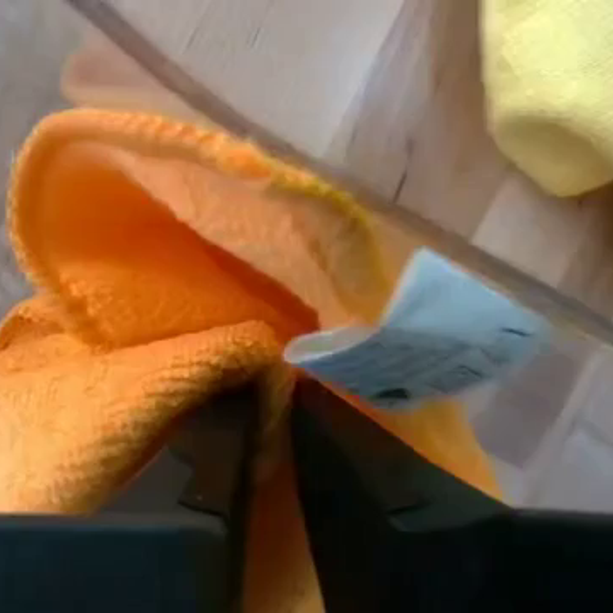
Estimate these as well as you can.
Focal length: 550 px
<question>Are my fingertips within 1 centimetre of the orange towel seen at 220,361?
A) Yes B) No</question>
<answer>B) No</answer>
